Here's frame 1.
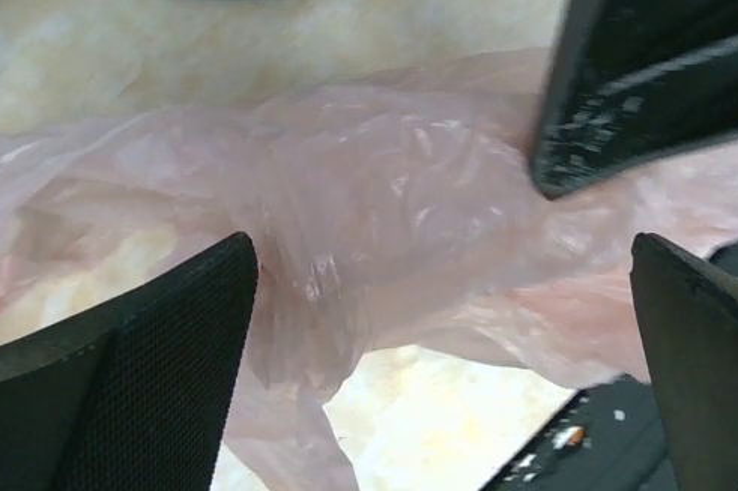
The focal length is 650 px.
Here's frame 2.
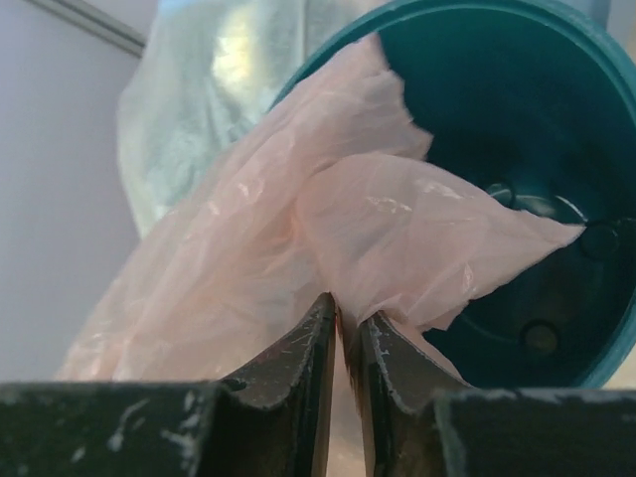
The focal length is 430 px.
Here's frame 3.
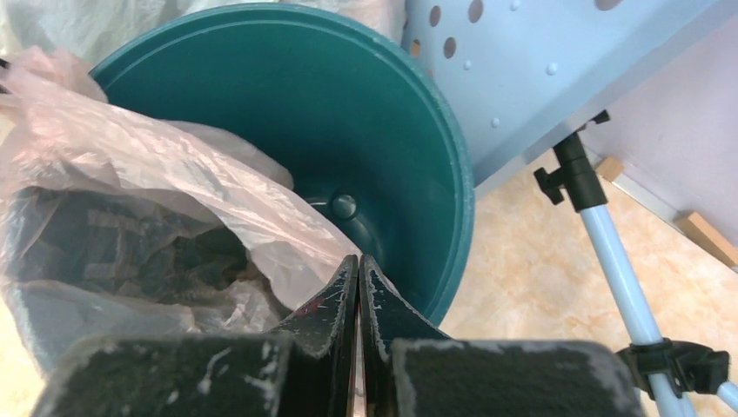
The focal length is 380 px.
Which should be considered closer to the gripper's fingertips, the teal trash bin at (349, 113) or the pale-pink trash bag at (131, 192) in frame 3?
the pale-pink trash bag
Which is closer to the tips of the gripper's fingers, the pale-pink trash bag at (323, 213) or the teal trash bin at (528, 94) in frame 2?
the pale-pink trash bag
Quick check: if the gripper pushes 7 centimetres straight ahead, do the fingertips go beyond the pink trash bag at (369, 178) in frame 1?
yes
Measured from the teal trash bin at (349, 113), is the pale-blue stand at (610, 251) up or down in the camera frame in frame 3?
down
